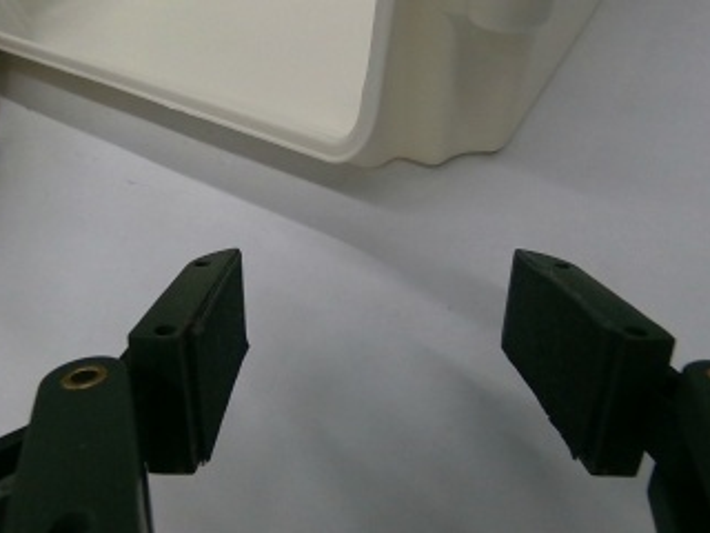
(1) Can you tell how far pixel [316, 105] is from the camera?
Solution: approx. 18.7 cm
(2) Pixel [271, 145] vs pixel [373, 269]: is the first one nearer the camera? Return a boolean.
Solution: false
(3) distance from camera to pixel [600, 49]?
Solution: approx. 19.6 cm
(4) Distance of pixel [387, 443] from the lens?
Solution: approx. 11.0 cm
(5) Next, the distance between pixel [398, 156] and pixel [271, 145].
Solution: approx. 4.8 cm
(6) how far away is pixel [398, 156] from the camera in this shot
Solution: approx. 16.3 cm
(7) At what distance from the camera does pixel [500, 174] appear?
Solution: approx. 15.8 cm
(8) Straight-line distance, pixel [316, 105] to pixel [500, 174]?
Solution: approx. 7.6 cm
